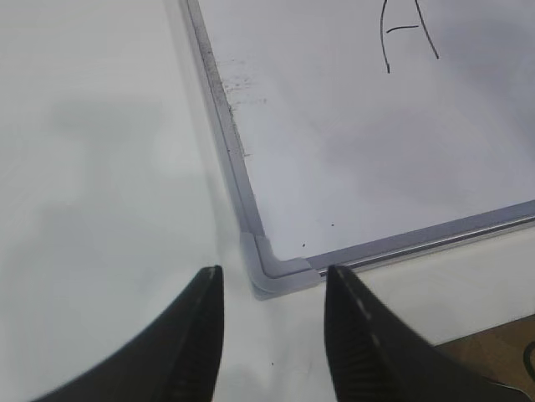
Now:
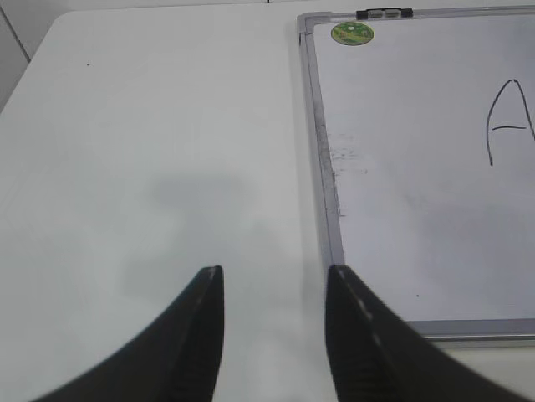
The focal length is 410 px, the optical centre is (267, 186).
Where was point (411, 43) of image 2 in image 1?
out of view
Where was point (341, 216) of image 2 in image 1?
[246, 156]
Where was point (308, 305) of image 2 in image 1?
[224, 260]
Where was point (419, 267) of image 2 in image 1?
[330, 196]
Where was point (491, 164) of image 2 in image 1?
[388, 71]
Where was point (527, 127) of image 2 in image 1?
[419, 25]
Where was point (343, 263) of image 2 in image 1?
[255, 207]
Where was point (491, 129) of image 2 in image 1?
[385, 32]
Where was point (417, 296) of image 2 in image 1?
[332, 225]
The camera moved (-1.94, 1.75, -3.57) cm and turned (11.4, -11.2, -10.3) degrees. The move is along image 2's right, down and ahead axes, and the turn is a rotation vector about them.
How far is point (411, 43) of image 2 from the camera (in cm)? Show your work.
Match in image 1: out of view, so can't triangulate
Estimated depth: about 52.8 cm
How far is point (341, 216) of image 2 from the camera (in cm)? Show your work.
Match in image 1: (246, 156)
Lens distortion: small
With the camera's turn undone = (246, 156) rotated by (-11.4, 11.2, 10.3) degrees = (325, 242)
Shift in y = 242 - 216 = 26 px
Pixels from centre = 242 - 186 = 56 px
Depth = (focal length * move down - pixels from centre * move ahead) / shift = (410 * 1.75 - 56 * (-3.57)) / 26 = (717.5 - (-199.92)) / 26 = 917.42 / 26 = 35.3 cm
